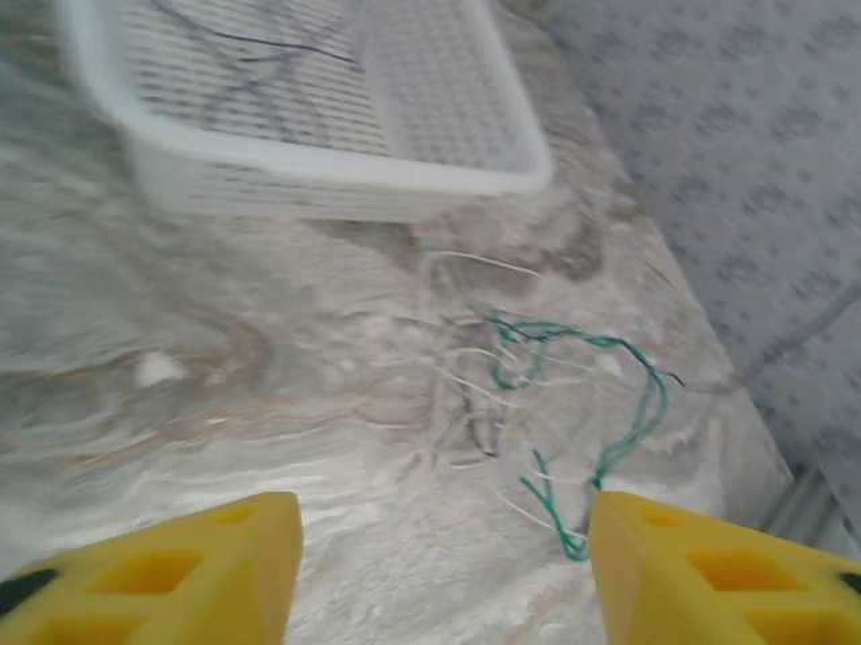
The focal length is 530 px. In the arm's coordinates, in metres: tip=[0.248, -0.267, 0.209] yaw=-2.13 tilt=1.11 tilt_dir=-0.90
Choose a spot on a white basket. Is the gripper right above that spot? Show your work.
White basket: pixel (401, 121)
Where the gripper would land: (198, 593)
Offset right in the image ≈ 0.068 m
Offset up in the image ≈ 0.336 m
Image right, in the arm's axes = (cos(yaw), sin(yaw)) = (cos(-2.13), sin(-2.13)) = (-0.531, -0.848)
Image up, in the arm's axes = (-sin(yaw), cos(yaw)) = (0.848, -0.531)
Move = offset right × image right + offset up × image up = 0.068 × (-0.531, -0.848) + 0.336 × (0.848, -0.531) = (0.249, -0.236) m
New position = tip + move = (0.248, -0.267) + (0.249, -0.236) = (0.497, -0.503) m
Distance to move = √(0.249² + (-0.236)²) = 0.343 m
Lined up (within 0.02 m)? 0.343 ≥ 0.02, so no
